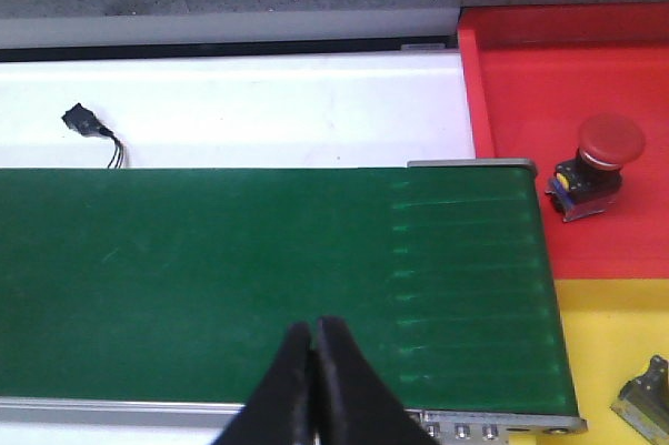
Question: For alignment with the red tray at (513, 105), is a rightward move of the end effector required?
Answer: Yes.

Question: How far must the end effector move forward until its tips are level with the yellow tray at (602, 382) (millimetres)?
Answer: Measured along the approach axis, the fingertips are short of the yellow tray at (602, 382) by 169mm.

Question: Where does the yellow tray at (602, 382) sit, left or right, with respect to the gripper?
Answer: To bring the tool in line with the yellow tray at (602, 382), nudge it right.

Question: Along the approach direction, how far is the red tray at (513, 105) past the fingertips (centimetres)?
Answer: In the pointing direction, the distance still to close between the jaws and the red tray at (513, 105) is 34.0cm.

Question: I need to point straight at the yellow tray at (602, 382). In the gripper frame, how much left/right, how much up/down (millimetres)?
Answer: In the end effector's frame, pointing the fingers straight at the yellow tray at (602, 382) calls for a shift of 171mm to the right and 136mm down.

